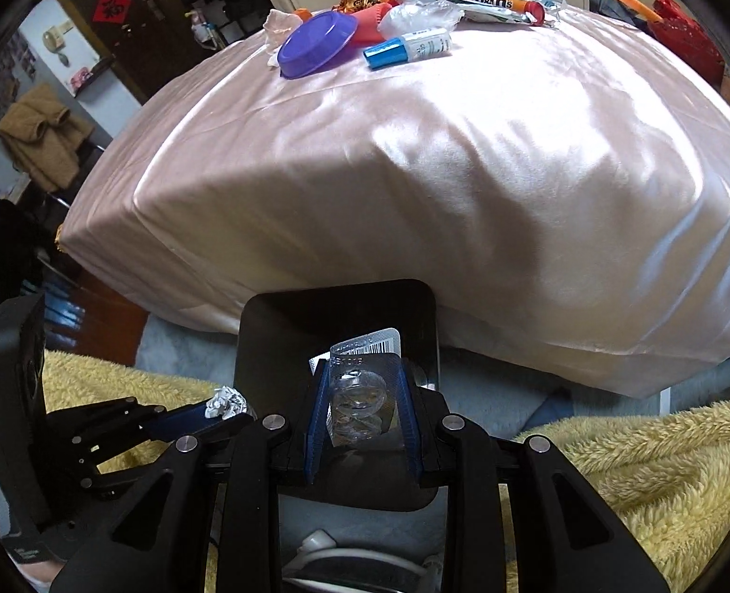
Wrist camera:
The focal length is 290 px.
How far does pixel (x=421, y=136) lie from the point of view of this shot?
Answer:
Approx. 0.102m.
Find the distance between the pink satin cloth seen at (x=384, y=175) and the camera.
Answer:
Approx. 0.113m.
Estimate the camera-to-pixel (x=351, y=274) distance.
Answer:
Approx. 0.229m.
